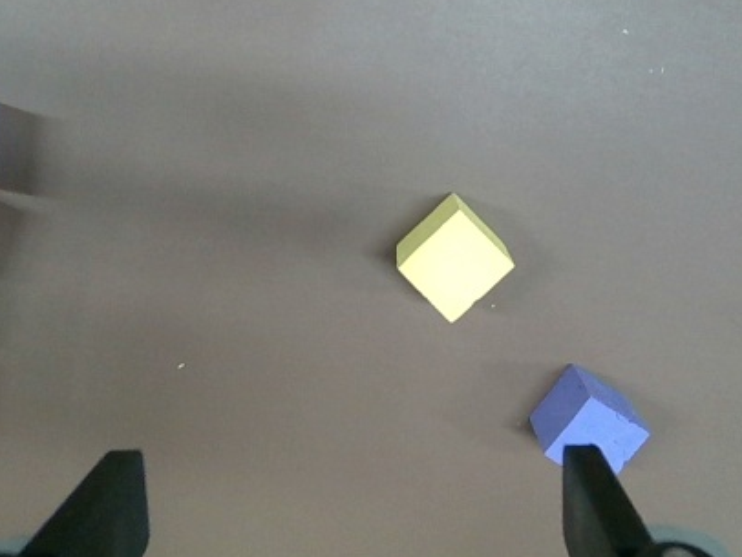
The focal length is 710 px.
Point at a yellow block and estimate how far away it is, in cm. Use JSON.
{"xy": [454, 258], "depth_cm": 50.2}
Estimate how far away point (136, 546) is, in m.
0.145
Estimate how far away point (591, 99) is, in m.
0.539
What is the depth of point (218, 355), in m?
0.579
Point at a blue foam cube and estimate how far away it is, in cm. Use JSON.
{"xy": [583, 409], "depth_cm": 52.9}
